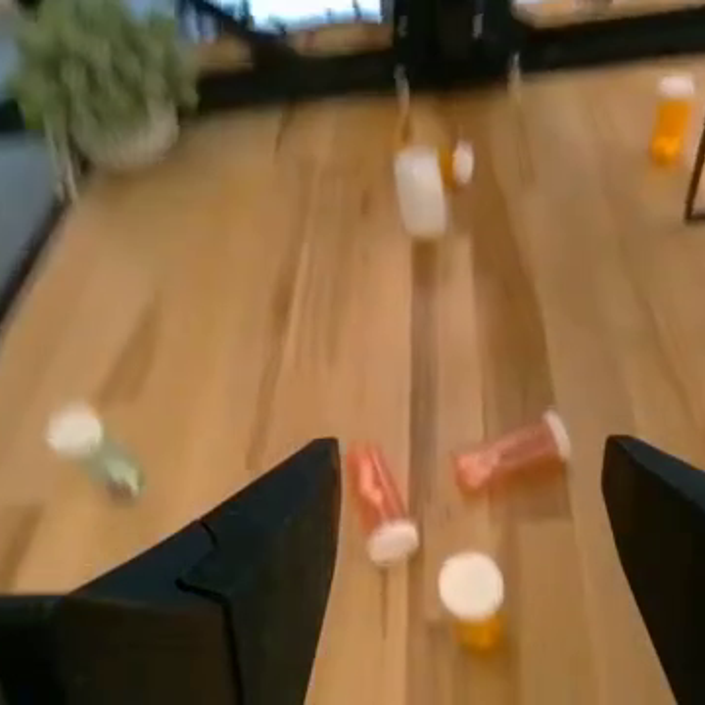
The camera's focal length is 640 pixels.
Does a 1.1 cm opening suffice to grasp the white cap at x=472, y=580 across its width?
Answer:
No.
